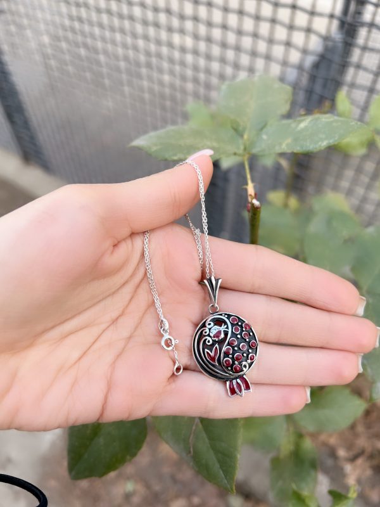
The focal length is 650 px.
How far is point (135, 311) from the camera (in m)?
0.28
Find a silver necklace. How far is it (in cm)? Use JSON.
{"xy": [214, 331], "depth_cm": 26.6}
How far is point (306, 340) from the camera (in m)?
0.28
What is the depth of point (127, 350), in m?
0.27
